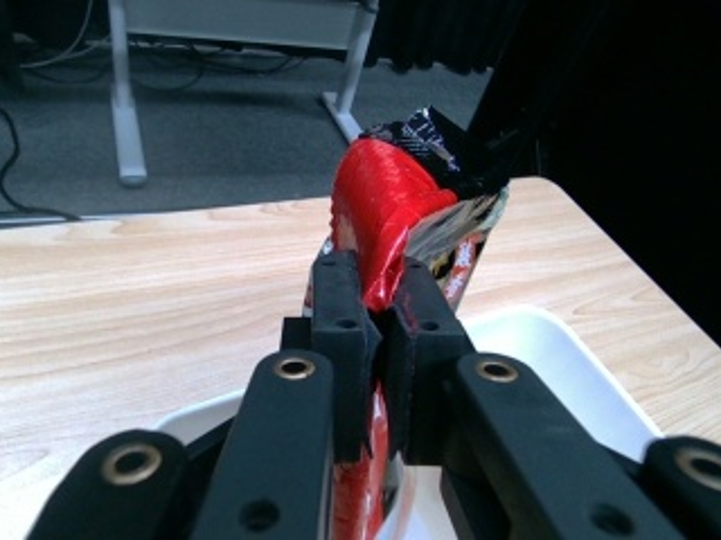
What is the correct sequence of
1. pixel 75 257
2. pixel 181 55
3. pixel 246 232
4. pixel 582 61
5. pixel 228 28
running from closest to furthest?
pixel 75 257, pixel 246 232, pixel 582 61, pixel 228 28, pixel 181 55

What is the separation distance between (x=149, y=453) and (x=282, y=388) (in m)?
0.02

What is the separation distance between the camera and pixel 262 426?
0.195 ft

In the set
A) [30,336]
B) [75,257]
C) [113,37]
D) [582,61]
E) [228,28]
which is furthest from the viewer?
[228,28]

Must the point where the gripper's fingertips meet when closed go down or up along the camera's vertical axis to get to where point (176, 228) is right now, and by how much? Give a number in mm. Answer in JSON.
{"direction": "up", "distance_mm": 40}

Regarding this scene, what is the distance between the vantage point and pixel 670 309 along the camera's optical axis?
1.580 feet

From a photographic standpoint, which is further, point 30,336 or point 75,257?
point 75,257

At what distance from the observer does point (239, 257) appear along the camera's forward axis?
0.37 m

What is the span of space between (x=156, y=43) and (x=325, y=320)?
2.08 m

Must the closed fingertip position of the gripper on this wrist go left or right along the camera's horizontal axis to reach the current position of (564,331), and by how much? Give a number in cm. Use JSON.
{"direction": "right", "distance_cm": 11.3}

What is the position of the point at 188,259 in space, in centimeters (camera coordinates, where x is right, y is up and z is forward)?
(-13.0, 0.8, 35.8)

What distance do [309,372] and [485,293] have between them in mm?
371

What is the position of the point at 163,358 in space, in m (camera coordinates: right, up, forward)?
(-0.125, -0.056, 0.300)

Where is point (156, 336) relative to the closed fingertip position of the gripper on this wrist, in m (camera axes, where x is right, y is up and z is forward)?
(-0.133, -0.036, 0.195)

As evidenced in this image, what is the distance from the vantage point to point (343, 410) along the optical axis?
8.0 cm

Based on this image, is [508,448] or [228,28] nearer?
[508,448]

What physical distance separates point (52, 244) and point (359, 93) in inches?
72.64

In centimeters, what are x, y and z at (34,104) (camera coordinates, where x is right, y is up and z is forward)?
(-98.6, 50.3, 139.3)

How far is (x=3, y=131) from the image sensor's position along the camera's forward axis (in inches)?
50.44

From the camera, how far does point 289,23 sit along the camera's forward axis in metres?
1.52

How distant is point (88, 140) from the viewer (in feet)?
4.46

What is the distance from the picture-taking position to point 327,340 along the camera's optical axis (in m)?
0.08

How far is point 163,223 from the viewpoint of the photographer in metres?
0.37

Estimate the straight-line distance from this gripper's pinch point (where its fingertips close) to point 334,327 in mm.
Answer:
35

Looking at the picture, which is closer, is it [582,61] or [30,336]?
[30,336]

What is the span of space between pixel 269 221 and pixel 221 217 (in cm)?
3.9

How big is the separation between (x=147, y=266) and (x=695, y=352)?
1.517 ft
